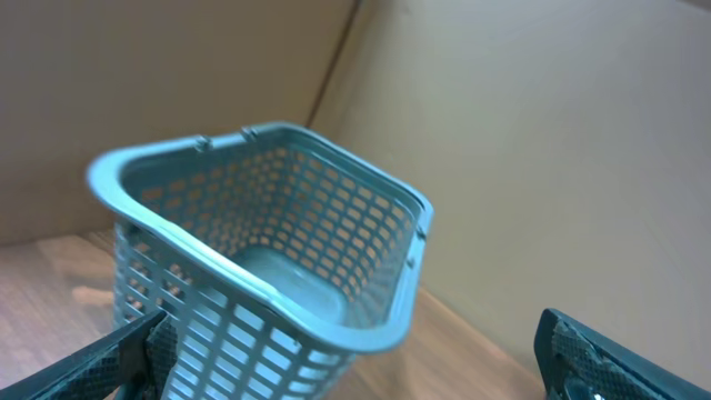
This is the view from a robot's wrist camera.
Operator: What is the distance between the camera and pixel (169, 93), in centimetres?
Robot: Approximately 58.3 cm.
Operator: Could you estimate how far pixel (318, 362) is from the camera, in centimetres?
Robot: 29.1 cm, roughly.
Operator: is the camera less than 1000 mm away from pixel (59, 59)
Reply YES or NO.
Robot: YES
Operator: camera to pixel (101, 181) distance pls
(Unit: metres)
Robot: Maybe 0.276 m.
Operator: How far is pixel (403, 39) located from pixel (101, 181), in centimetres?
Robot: Best guess: 78.8 cm.
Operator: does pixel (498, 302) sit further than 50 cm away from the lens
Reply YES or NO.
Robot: YES
